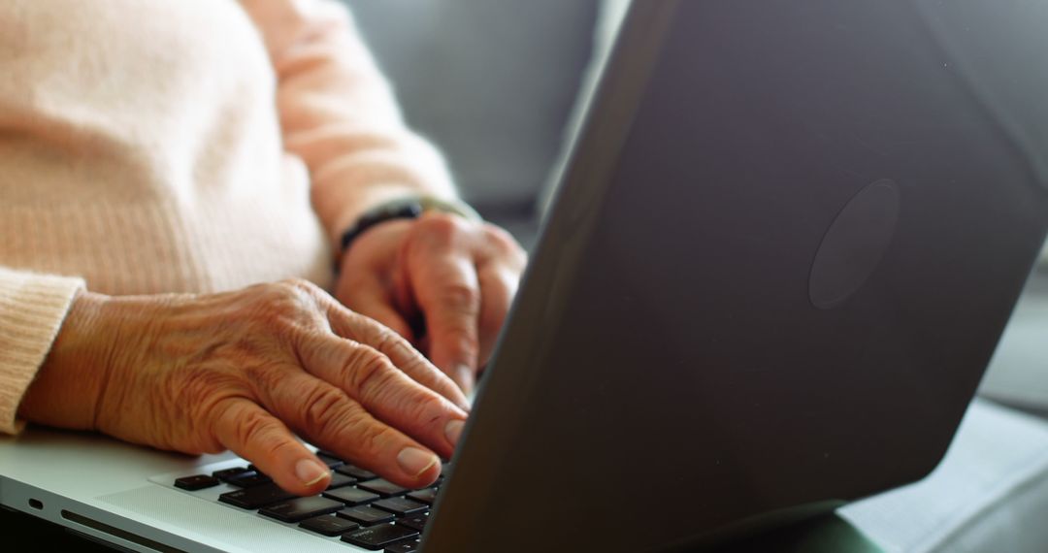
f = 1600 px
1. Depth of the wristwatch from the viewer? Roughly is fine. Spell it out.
seventy-two centimetres
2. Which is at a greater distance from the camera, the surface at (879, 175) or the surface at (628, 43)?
the surface at (879, 175)
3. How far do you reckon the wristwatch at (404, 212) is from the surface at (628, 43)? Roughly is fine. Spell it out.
thirty-seven centimetres
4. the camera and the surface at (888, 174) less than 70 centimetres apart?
yes
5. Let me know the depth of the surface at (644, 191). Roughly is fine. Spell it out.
thirty-seven centimetres
